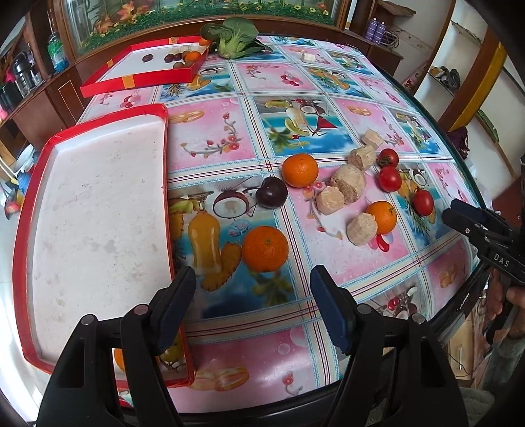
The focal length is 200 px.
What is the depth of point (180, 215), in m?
0.180
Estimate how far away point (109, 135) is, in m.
0.211
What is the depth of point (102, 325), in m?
0.061
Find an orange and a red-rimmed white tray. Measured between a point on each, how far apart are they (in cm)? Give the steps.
Orange: at (265, 246), depth ≈ 14.5 cm
Red-rimmed white tray: at (92, 245), depth ≈ 14.9 cm
Offset across the image ≈ 16.5 cm
Depth offset = 14.9 - 14.5 = 0.4 cm
Distance = sqrt(offset across the image^2 + depth offset^2) = sqrt(16.5^2 + 0.4^2) = 16.5 cm
